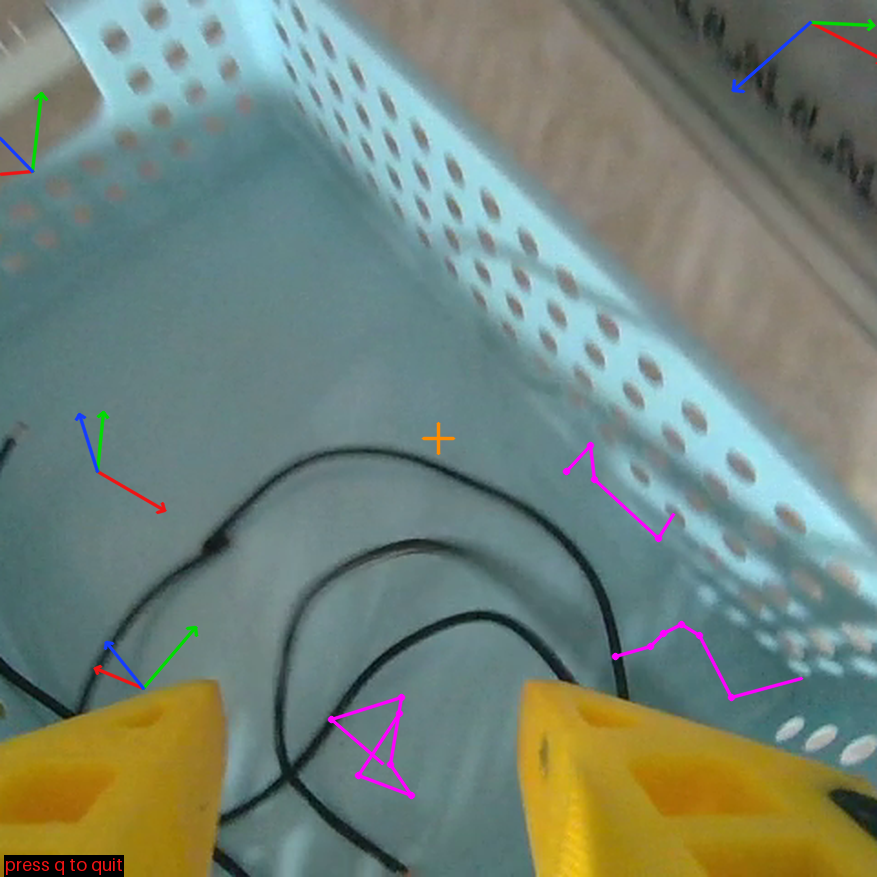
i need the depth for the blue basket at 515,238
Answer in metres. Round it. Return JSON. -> {"value_m": 0.19}
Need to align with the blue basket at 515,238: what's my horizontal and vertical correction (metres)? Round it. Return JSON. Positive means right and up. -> {"right_m": 0.04, "up_m": 0.04}
